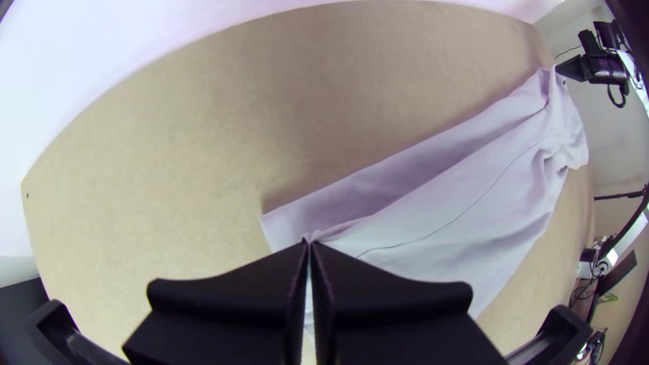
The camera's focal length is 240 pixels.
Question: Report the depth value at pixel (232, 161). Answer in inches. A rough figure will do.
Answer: 6 inches

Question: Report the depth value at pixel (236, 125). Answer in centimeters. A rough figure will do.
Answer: 16 centimeters

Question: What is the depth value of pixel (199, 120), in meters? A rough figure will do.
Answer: 0.16 meters

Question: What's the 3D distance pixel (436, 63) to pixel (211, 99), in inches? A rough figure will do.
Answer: 9 inches

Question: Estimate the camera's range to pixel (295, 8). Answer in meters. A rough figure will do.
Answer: 0.18 meters

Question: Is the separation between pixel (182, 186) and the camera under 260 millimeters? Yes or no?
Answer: yes

